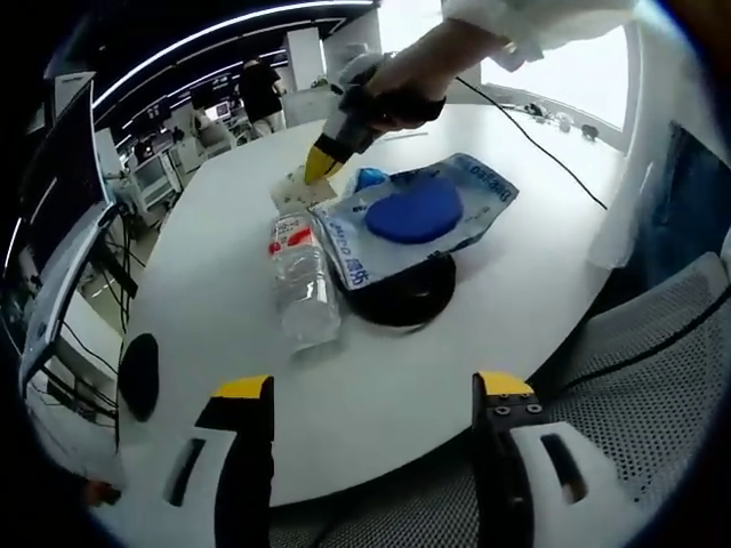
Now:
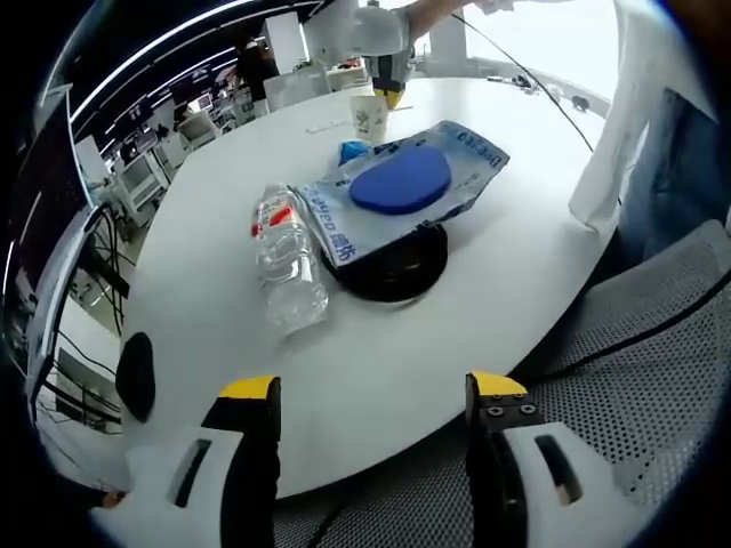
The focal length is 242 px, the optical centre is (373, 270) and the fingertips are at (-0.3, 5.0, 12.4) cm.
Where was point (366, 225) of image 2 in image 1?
[379, 252]
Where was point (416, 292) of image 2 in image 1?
[424, 319]
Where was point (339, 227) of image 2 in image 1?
[354, 252]
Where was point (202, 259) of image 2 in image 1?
[214, 268]
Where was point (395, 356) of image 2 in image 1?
[402, 378]
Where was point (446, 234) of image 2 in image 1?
[454, 264]
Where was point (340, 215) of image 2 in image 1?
[356, 240]
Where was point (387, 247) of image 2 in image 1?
[399, 274]
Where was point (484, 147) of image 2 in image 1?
[496, 181]
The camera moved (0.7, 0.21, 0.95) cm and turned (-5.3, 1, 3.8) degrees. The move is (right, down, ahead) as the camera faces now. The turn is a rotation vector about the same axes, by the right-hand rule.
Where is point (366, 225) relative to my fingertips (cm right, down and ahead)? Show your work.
Match in image 1: (379, 252)
Lens distortion: small
With the camera's turn undone = (379, 252) rotated by (5.3, -1, -3.8) degrees = (373, 229)
Disparity in x = 373 - 366 = 7 px, too small to triangulate
Depth by eye ≈ 20.9 cm
Right of the camera = (x - centre x) * depth / focal length = (366 - 373) * 20.9 / 242 = -0.6 cm
Down from the camera = (y - centre y) * depth / focal length = (225 - 270) * 20.9 / 242 = -3.9 cm
From the fingertips = (right, down, depth) - fingertips = (-0.6, -3.9, 20.9) - (-0.3, 5.0, 12.4) = (-0.3, -8.9, 8.5) cm
If I closed now, would that point be between the fingertips? no
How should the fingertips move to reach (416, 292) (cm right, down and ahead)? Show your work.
Match in image 1: (424, 319)
Lens distortion: small
With the camera's turn undone = (424, 319) rotated by (5.3, -1, -3.8) degrees = (421, 293)
Disparity in x = 421 - 416 = 5 px, too small to triangulate
Depth by eye ≈ 18.8 cm
Right of the camera = (x - centre x) * depth / focal length = (416 - 373) * 18.8 / 242 = 3.3 cm
Down from the camera = (y - centre y) * depth / focal length = (292 - 270) * 18.8 / 242 = 1.7 cm
From the fingertips = (right, down, depth) - fingertips = (3.3, 1.7, 18.8) - (-0.3, 5.0, 12.4) = (3.6, -3.3, 6.4) cm
If I closed now, would that point be between the fingertips? no
